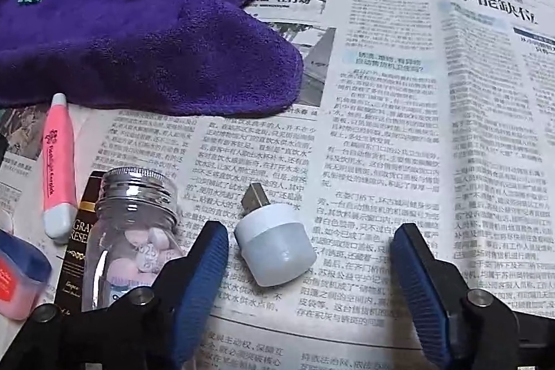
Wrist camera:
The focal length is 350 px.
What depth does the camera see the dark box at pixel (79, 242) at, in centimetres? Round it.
It's 11 centimetres away.

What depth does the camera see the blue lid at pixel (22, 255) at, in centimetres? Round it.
It's 10 centimetres away.

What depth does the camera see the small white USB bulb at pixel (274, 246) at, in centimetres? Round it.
It's 11 centimetres away.

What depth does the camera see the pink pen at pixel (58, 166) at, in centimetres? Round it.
It's 13 centimetres away.

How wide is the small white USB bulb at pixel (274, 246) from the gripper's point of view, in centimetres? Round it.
It measures about 2 centimetres.

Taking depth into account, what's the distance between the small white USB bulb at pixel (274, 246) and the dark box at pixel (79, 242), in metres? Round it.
0.08 metres or so.

